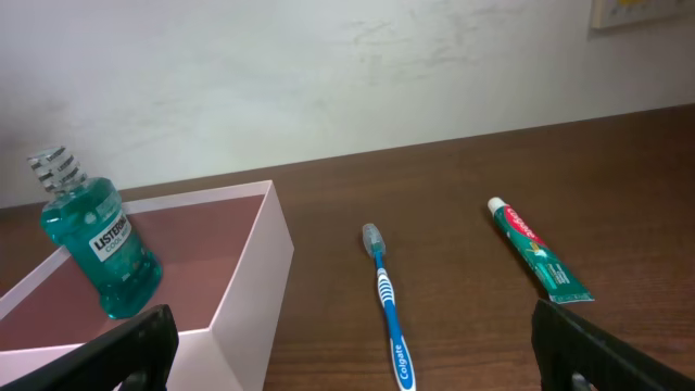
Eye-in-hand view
Prompt: To get the toothpaste tube at (566, 289) farther from the gripper, should someone slide it right or left in the camera image? Return JSON.
Response: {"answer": "right"}

Prompt: Suppose the frame gets spun around a half turn. Would the blue toothbrush at (375, 244) then be to the right or left of the toothpaste tube at (566, 289)? Return JSON.
Response: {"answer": "right"}

